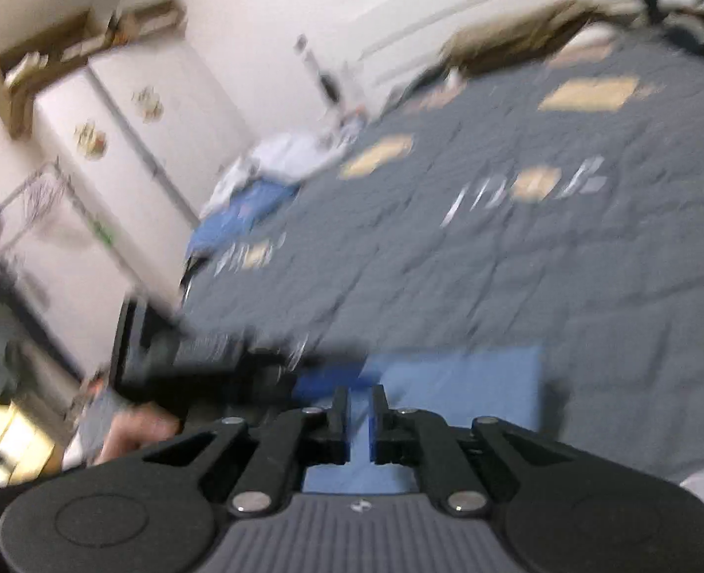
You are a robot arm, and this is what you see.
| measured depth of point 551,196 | 34 cm |
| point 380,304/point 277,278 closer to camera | point 380,304 |
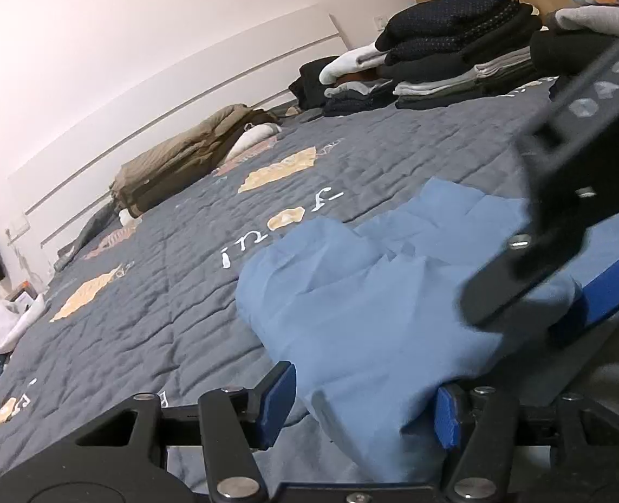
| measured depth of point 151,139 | 161 cm |
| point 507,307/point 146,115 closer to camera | point 507,307 |
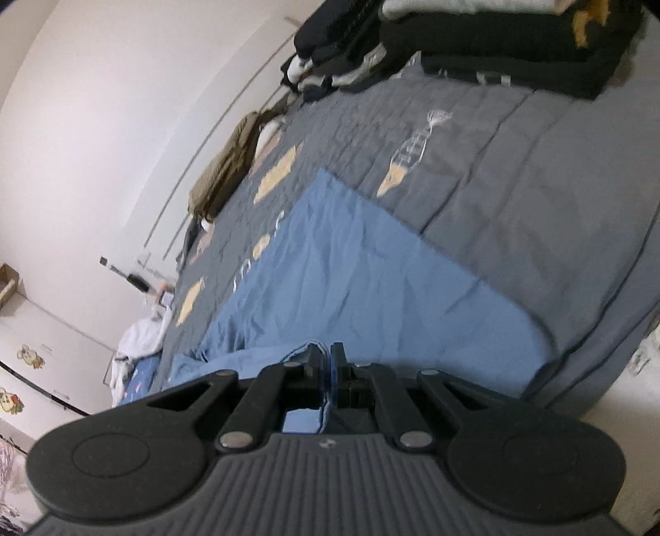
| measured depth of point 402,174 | 32 cm |
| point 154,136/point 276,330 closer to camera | point 276,330 |
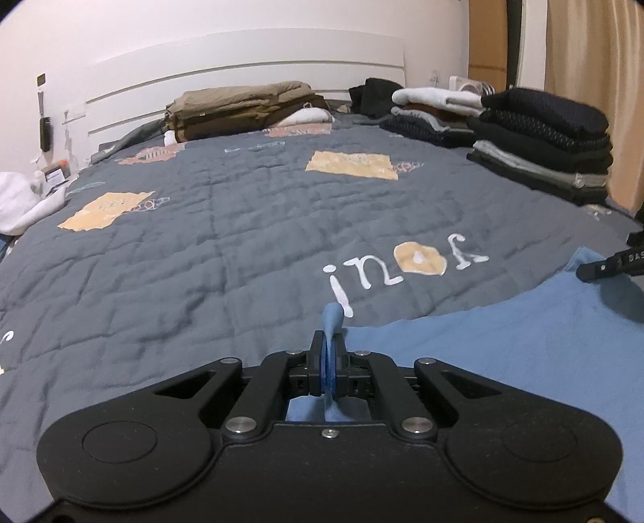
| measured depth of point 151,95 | 104 cm |
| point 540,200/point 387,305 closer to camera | point 387,305 |
